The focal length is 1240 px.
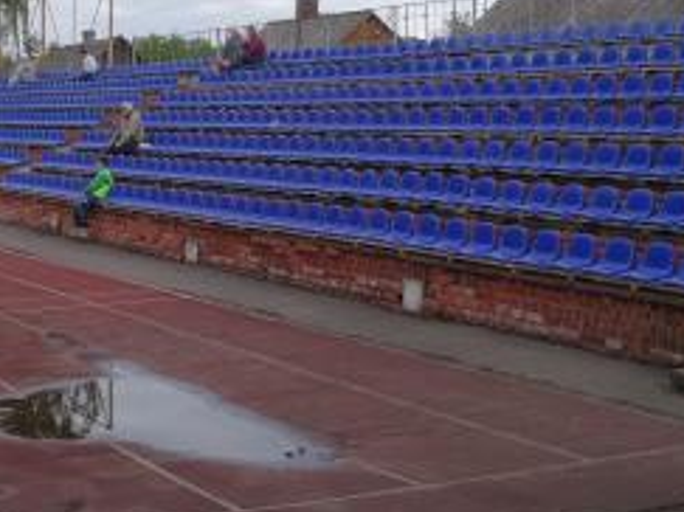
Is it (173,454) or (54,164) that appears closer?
(173,454)

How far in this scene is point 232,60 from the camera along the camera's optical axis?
26.9m

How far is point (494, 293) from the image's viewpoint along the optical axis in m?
12.9

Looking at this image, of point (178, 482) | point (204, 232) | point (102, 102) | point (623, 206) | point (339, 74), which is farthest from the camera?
point (102, 102)

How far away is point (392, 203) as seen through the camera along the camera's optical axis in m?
15.8

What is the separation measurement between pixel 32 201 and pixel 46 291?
27.2 feet

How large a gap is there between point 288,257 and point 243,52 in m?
11.5

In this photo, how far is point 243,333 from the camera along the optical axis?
12814 millimetres

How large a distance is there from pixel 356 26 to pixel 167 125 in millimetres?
22139

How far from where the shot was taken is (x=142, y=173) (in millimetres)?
21549

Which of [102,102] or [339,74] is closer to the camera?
[339,74]

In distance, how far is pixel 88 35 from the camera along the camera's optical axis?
127 feet

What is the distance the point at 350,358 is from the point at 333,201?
5.69 meters

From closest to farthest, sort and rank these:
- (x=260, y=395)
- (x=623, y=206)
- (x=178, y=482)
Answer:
(x=178, y=482)
(x=260, y=395)
(x=623, y=206)

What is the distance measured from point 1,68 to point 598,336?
40567mm

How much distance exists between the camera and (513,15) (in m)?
34.3

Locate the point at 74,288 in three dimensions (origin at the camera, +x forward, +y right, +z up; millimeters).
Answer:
(15822, -3419, -401)

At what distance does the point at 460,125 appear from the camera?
1706cm

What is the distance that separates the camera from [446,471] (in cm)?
782

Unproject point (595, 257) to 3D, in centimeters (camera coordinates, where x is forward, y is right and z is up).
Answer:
(1201, 242, 0)

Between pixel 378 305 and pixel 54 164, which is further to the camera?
pixel 54 164

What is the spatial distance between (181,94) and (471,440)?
19.1 metres

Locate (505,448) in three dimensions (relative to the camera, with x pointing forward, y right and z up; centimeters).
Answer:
(838, 107, -126)
